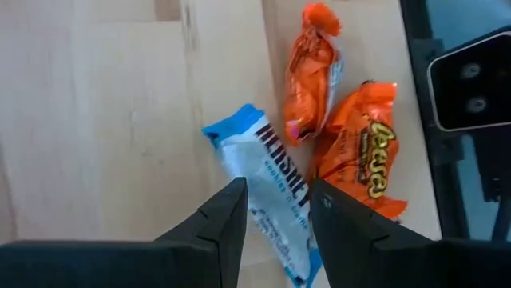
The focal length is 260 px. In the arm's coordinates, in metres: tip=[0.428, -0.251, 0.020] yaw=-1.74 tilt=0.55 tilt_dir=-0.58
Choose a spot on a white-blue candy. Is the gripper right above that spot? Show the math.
White-blue candy: pixel (271, 201)
Spot straight below the gripper: (275, 190)
Error right in the picture ≈ -0.001 m
Error up in the picture ≈ -0.005 m
Picture right, in the arm's axes = (cos(yaw), sin(yaw)) = (cos(-1.74), sin(-1.74)) = (-0.168, -0.986)
Picture up, in the arm's axes = (-sin(yaw), cos(yaw)) = (0.986, -0.168)
Move = error right × picture right + error up × picture up = -0.001 × (-0.168, -0.986) + (-0.005) × (0.986, -0.168) = (-0.005, 0.002) m
Goal = tip + move = (0.428, -0.251) + (-0.005, 0.002) = (0.423, -0.249) m
Length of the move = √((-0.005)² + 0.002²) = 0.005 m
Lined up (within 0.02 m)? 0.005 < 0.02, so yes
